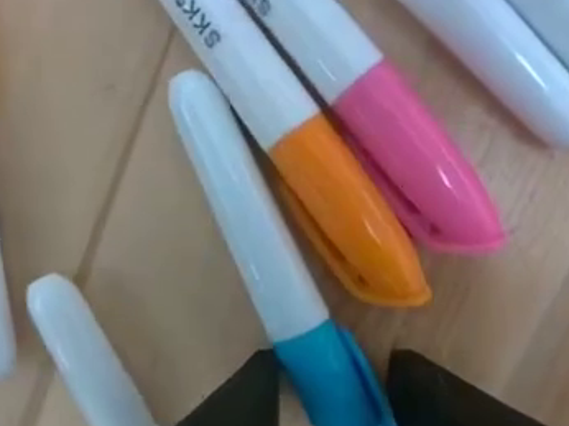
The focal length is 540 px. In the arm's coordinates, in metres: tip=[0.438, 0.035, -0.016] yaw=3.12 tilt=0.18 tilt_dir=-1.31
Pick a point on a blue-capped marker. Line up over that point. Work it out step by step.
Blue-capped marker: at (282, 326)
Going straight down, the gripper lands at: (335, 365)
Gap right in the picture ≈ -0.010 m
Gap up in the picture ≈ 0.012 m
Picture right, in the arm's axes = (cos(yaw), sin(yaw)) = (cos(3.12), sin(3.12)) = (-1.000, 0.022)
Picture up, in the arm's axes = (-sin(yaw), cos(yaw)) = (-0.022, -1.000)
Move = gap right × picture right + gap up × picture up = -0.010 × (-1.000, 0.022) + 0.012 × (-0.022, -1.000) = (0.010, -0.012) m
New position = tip + move = (0.438, 0.035) + (0.010, -0.012) = (0.448, 0.023) m
Distance to move = √(0.010² + (-0.012)²) = 0.016 m
Lined up already (within 0.02 m)? 0.016 < 0.02, so yes
